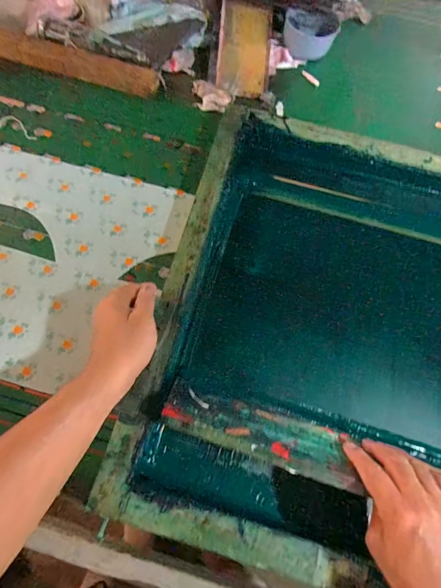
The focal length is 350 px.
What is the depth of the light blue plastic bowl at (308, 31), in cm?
74.3
